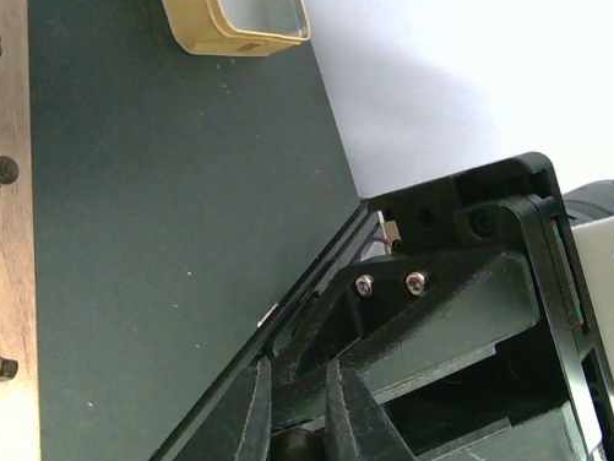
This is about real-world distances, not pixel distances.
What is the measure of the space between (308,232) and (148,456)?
0.331 meters

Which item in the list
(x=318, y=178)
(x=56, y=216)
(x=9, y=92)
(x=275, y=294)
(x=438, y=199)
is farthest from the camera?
(x=318, y=178)

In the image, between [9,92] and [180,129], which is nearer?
[9,92]

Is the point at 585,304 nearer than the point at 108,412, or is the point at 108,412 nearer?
the point at 585,304

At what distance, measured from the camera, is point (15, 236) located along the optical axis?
256mm

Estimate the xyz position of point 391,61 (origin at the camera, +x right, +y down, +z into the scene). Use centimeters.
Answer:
(12.6, -25.2, 71.6)

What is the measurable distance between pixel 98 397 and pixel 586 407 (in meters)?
0.288

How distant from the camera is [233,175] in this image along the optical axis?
0.483 m

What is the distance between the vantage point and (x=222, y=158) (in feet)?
1.551

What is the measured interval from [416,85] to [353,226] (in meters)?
0.230

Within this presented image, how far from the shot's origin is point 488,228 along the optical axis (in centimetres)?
13.1

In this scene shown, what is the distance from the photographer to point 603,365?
0.443 feet

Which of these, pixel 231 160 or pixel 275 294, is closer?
pixel 231 160

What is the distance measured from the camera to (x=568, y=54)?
2.060 ft

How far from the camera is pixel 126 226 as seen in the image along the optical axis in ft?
1.164

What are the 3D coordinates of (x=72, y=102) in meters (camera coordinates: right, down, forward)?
(-0.163, -0.089, 0.328)

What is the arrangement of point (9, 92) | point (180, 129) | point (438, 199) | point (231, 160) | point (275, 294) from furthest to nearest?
point (275, 294) → point (231, 160) → point (180, 129) → point (9, 92) → point (438, 199)

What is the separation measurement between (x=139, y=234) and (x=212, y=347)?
122 millimetres

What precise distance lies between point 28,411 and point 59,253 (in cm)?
9.8

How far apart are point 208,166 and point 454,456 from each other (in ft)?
1.251

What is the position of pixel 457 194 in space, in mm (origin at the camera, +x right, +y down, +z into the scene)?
(45, -11, 144)

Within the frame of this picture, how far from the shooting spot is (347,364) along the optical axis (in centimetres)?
10.9

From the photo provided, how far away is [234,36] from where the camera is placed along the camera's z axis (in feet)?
1.409
